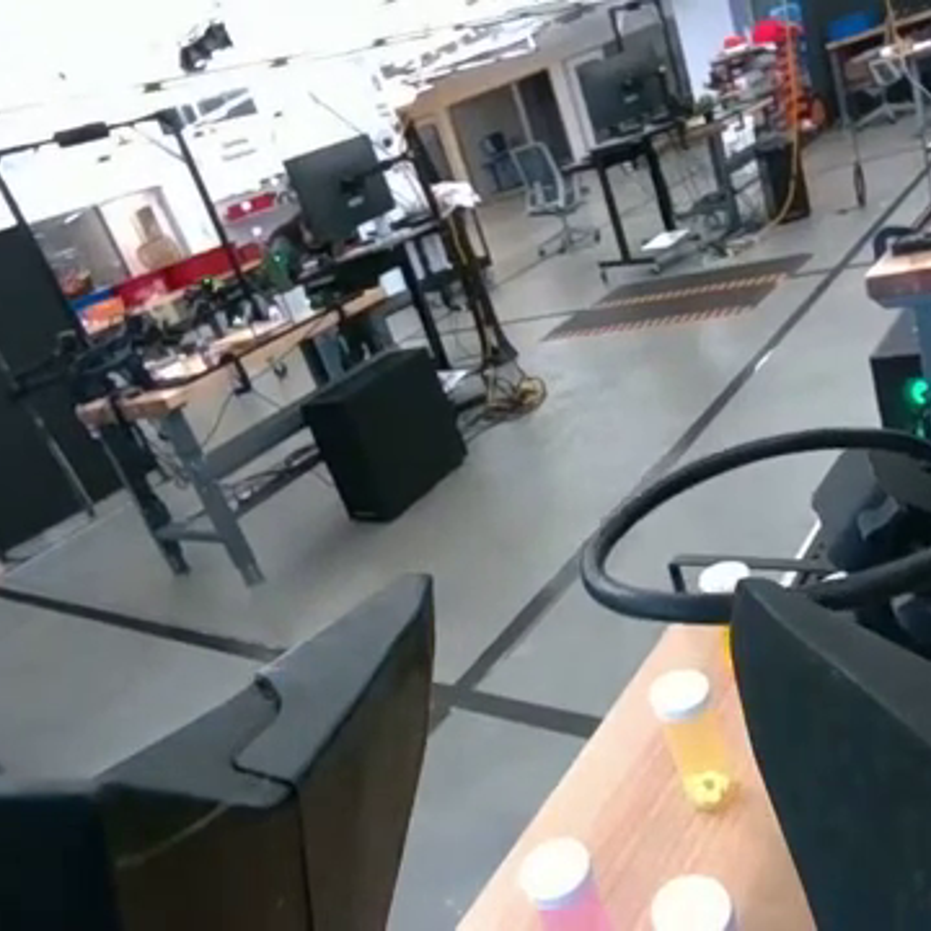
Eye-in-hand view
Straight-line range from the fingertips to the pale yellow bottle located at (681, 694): 0.282 m.
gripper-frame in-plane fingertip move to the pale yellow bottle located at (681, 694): Right: 0.060 m, then down: 0.165 m.
